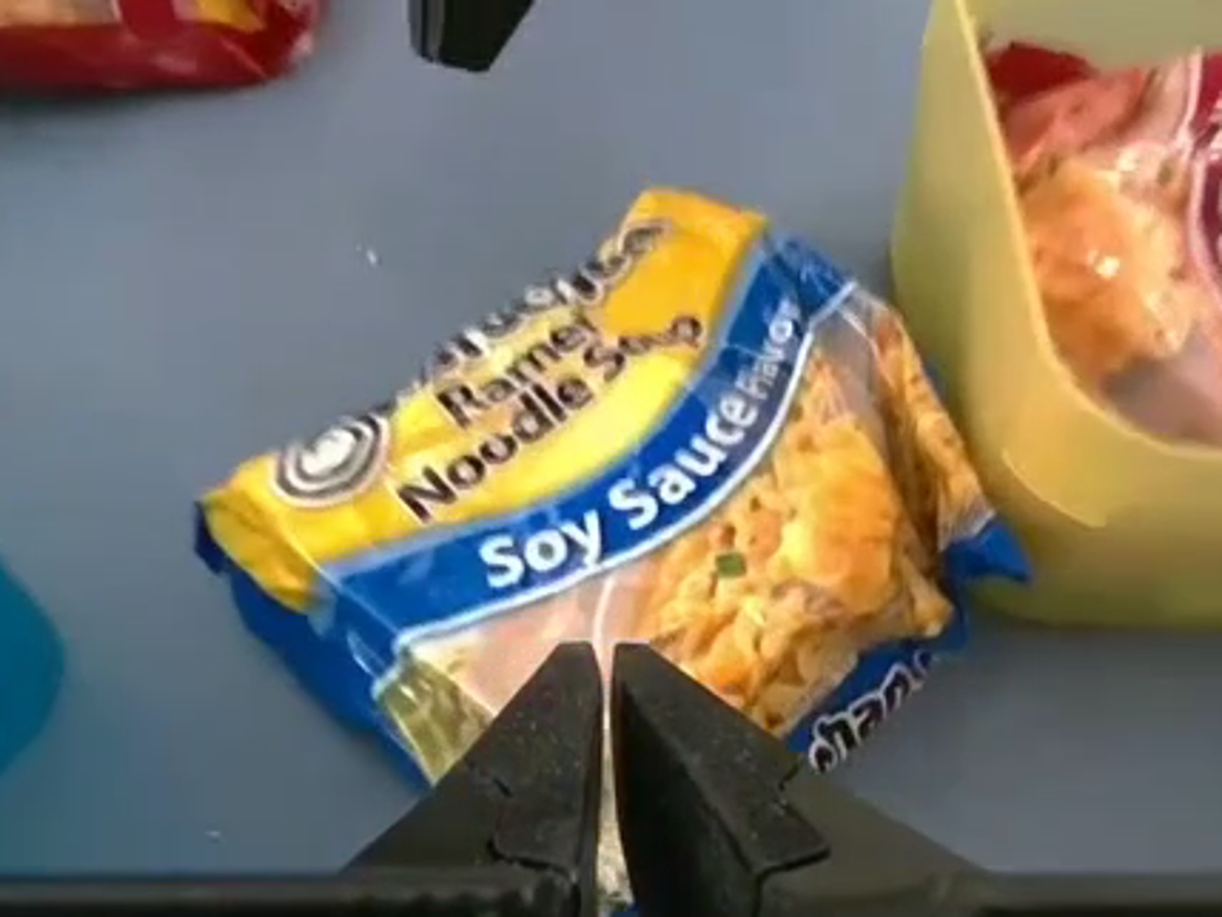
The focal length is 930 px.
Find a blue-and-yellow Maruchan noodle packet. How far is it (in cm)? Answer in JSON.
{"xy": [662, 468], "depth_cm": 15.1}
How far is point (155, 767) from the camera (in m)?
0.17
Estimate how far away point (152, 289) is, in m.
0.23
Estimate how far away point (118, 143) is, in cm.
25.8
